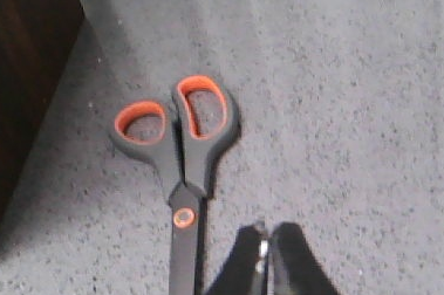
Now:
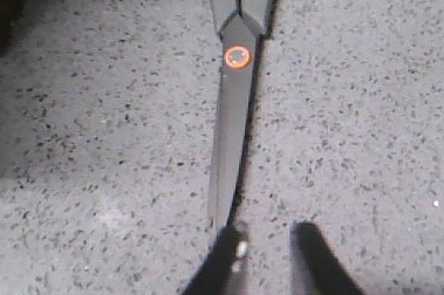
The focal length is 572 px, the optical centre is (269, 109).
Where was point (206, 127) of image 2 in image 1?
[163, 283]
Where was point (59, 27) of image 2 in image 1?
[34, 224]
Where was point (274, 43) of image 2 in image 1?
[216, 202]
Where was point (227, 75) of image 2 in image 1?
[177, 234]
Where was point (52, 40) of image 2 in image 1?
[28, 236]
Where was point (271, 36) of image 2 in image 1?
[213, 197]
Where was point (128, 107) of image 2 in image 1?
[95, 279]
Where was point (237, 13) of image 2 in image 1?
[181, 183]
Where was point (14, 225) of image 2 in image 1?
out of view
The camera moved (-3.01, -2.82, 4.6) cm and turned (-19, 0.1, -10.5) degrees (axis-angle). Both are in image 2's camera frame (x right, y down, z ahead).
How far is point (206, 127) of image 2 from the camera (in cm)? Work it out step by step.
In image 1: (163, 283)
Lens distortion: small
Corrected for the turn = (163, 283) rotated by (19, -0.1, 10.5) degrees = (154, 68)
Shift in y = 68 - 127 = -59 px
Pixels from centre = 68 - 109 = -41 px
Depth = (focal length * move down - pixels from centre * move ahead) / shift = (572 * (-2.82) - (-41) * 4.6) / (-59) = (-1613.04 - (-188.6)) / (-59) = -1424.44 / (-59) = 24.1 cm
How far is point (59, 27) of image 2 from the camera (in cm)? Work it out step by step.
In image 1: (34, 224)
Lens distortion: small
Corrected for the turn = (34, 224) rotated by (19, -0.1, 10.5) degrees = (33, -12)
Shift in y = -12 - 27 = -39 px
Pixels from centre = -12 - 109 = -121 px
Depth = (focal length * move down - pixels from centre * move ahead) / shift = (572 * (-2.82) - (-121) * 4.6) / (-39) = (-1613.04 - (-556.6)) / (-39) = -1056.44 / (-39) = 27.1 cm
